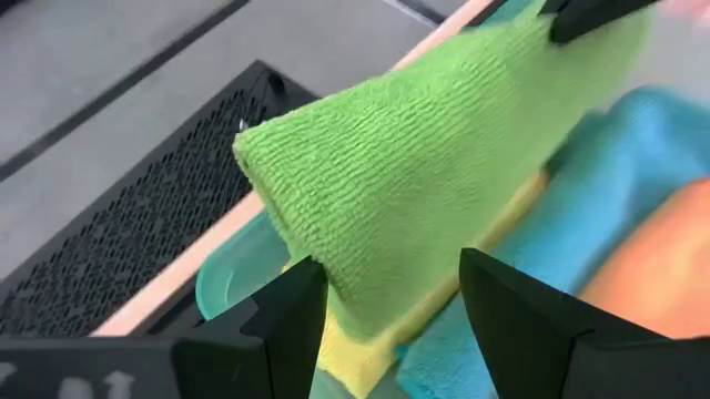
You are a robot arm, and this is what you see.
Q: How far do the fingertips need to slide left or right to match up with the green towel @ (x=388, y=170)? A rough figure will do.
A: left by 1 millimetre
Q: Please estimate how far the green towel lies ahead of the gripper tips along its pointing axis. A rough figure will do.
A: about 8 millimetres
Q: From the camera's perspective on the wrist, up or down to point at the green towel?
A: up
